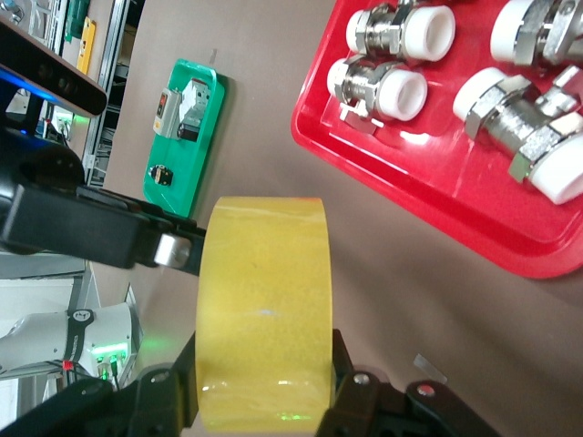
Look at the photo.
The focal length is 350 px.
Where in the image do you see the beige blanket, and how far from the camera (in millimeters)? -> beige blanket not found
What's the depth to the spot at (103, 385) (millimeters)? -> 109 millimetres
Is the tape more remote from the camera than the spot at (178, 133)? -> no
